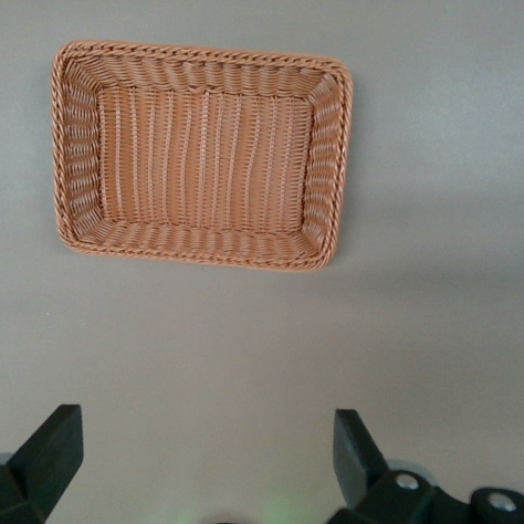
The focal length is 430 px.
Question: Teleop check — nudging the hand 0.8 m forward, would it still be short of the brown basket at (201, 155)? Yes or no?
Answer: no

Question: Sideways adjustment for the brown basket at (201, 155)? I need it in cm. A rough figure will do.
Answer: left: 3

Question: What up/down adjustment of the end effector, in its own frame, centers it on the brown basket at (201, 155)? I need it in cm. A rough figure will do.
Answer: up: 18

